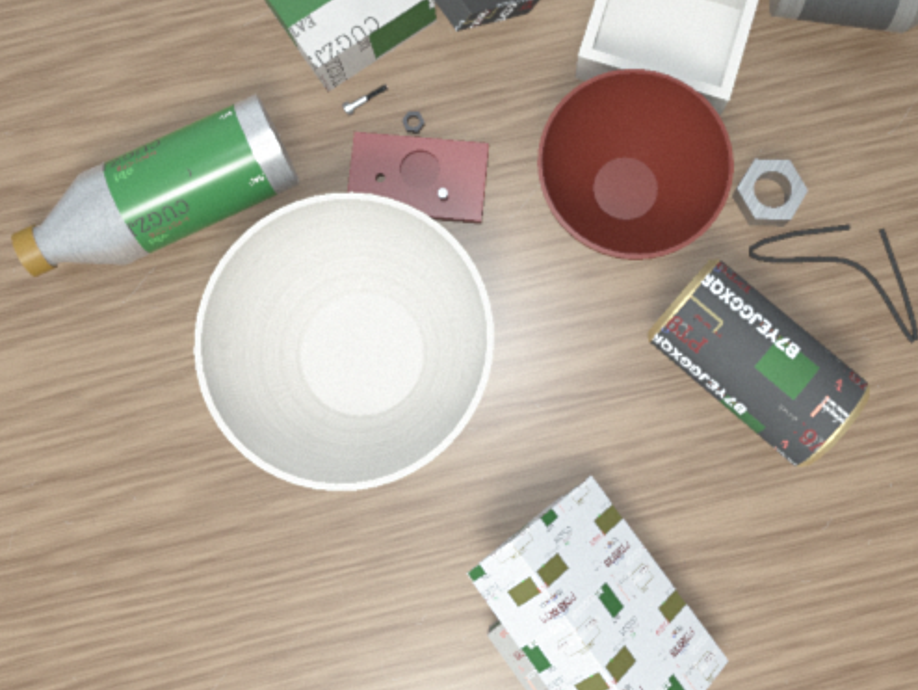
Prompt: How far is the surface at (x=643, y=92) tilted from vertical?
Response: ~20 degrees.

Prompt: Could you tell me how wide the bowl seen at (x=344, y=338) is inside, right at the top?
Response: ~16 centimeters.

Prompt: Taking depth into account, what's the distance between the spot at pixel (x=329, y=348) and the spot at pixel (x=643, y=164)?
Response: ~23 centimeters.

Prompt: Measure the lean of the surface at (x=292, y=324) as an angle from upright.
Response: ~41 degrees.

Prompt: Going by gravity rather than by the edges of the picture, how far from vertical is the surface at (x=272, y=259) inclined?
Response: ~25 degrees.

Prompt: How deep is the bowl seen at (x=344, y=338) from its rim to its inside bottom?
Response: ~8 centimeters.

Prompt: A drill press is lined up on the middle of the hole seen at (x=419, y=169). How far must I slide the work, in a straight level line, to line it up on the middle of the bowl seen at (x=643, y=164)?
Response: ~13 centimeters.

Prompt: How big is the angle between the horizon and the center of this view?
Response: ~83 degrees.

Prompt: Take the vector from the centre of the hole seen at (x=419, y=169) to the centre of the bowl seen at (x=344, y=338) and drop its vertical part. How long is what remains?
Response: ~12 centimeters.

